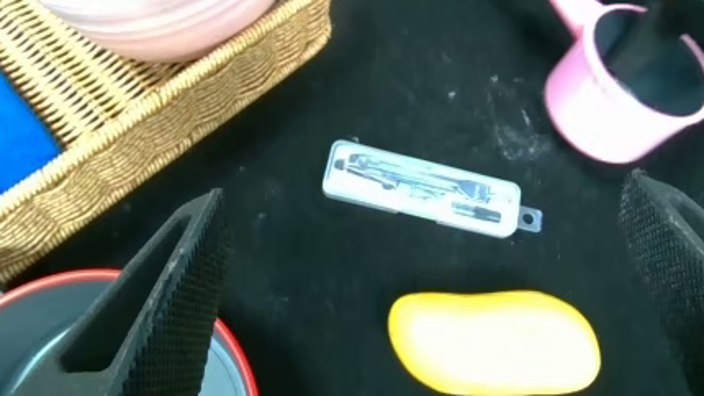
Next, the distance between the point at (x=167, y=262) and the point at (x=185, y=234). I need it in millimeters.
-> 8 mm.
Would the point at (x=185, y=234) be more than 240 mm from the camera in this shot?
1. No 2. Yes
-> 1
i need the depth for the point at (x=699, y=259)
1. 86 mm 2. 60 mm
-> 1
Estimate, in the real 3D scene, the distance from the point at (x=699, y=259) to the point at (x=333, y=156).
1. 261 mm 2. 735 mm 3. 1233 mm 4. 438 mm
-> 1
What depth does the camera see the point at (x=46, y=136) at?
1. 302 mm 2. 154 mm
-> 1
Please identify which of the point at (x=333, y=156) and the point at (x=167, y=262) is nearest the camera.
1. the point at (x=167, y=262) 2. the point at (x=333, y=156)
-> 1
